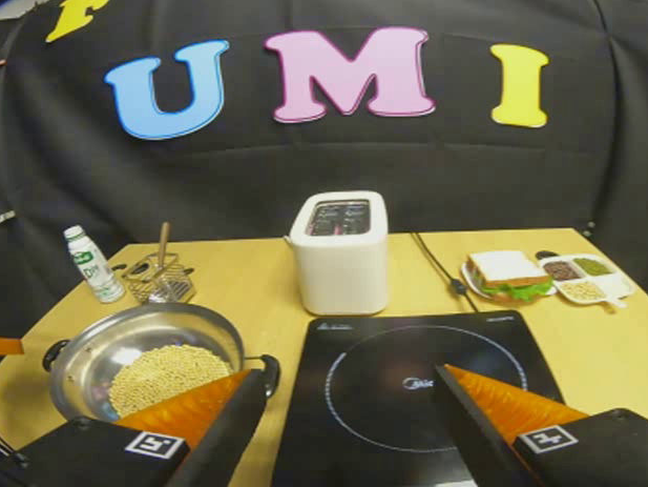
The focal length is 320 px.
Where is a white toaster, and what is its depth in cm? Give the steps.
Position in the image: (339, 251)
Edge pixels: (293, 254), (388, 252)
Apparent size = √((388 - 293)² + (254 - 252)²) = 95 px
Physical size ≈ 11.7 cm
Distance from the camera = focal length · physical size / apparent size = 320 · 11.7 / 95 = 39.4 cm
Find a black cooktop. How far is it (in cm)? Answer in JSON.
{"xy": [408, 411], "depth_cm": 26.2}
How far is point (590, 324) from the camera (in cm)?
35.6
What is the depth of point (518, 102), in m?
0.557
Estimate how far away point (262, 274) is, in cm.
60.5
